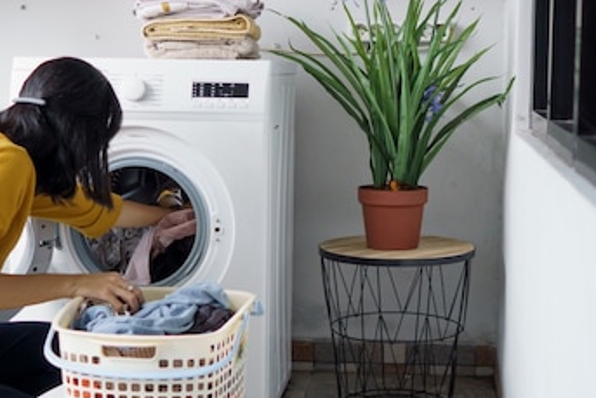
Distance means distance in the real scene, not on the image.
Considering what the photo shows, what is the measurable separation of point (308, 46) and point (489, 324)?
3.41 ft

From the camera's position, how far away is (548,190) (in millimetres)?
1884

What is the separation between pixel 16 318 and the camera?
2.88 meters

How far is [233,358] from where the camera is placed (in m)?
2.10

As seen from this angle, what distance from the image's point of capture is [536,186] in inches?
83.8

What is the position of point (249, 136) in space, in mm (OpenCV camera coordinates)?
(-124, -160, 2799)

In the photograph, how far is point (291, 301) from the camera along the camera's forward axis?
11.2 feet

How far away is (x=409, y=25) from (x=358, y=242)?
638mm

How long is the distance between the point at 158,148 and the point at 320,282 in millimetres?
889

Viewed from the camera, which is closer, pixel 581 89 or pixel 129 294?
pixel 581 89

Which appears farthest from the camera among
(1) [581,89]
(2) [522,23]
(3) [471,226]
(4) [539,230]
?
(3) [471,226]

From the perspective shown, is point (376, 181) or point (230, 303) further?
point (376, 181)

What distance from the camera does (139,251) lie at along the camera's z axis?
2.88 meters

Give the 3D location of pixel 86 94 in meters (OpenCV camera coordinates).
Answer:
(-0.42, -0.21, 2.19)

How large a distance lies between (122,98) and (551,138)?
1.24 m

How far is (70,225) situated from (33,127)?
499mm

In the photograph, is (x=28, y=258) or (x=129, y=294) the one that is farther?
(x=28, y=258)

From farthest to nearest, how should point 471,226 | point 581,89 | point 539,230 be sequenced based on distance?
1. point 471,226
2. point 539,230
3. point 581,89

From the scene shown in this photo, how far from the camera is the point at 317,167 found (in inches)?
137

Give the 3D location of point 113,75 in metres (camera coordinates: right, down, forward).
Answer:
(-0.48, -0.32, 2.85)

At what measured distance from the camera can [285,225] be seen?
3.12 meters

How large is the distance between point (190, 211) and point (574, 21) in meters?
1.23

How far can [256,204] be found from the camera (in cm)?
282
